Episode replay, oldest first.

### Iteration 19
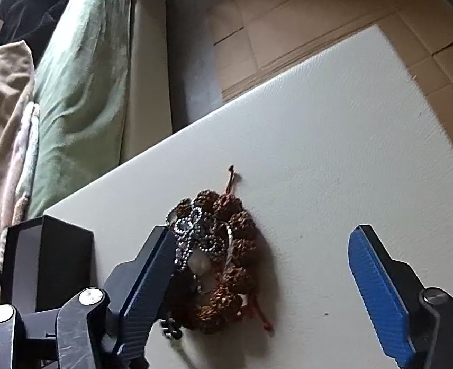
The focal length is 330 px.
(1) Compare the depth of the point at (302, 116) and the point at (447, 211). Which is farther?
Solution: Looks like the point at (302, 116).
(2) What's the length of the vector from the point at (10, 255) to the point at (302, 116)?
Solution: Somewhere around 34.1 centimetres.

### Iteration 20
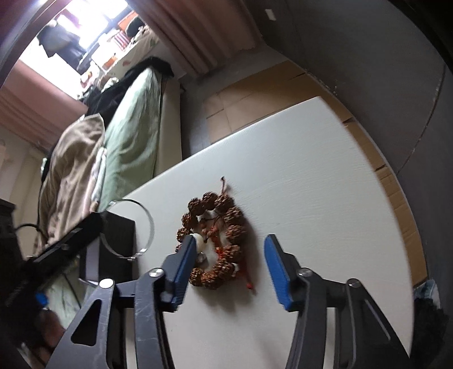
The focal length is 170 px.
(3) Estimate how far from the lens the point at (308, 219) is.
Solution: The depth is 13.7 centimetres.
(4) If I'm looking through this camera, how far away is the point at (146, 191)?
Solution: Its depth is about 26.1 centimetres.
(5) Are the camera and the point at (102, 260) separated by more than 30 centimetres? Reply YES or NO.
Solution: NO.
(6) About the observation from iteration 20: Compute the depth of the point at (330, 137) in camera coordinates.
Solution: About 14.8 centimetres from the camera.
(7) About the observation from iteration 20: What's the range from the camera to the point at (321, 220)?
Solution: Its depth is about 13.1 centimetres.
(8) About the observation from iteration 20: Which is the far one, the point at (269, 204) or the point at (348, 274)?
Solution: Probably the point at (269, 204).
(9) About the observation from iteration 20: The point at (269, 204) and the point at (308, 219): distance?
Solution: roughly 4.0 centimetres
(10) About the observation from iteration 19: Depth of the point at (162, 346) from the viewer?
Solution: 22.4 centimetres, roughly.
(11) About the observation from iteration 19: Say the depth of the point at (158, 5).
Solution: Approximately 106.7 centimetres.
